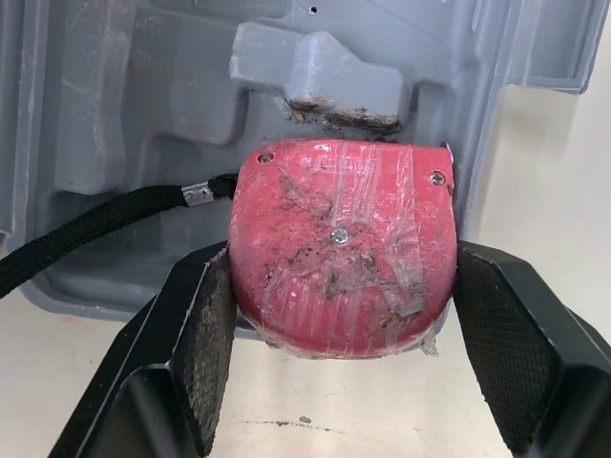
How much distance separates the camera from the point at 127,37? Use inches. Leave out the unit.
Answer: 3.7
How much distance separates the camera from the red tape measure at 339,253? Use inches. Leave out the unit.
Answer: 3.4
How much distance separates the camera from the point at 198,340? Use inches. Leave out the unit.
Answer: 2.6
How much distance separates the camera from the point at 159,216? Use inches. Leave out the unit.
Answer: 4.2
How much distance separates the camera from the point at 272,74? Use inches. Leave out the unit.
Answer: 3.9
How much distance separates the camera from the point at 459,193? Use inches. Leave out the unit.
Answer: 4.1
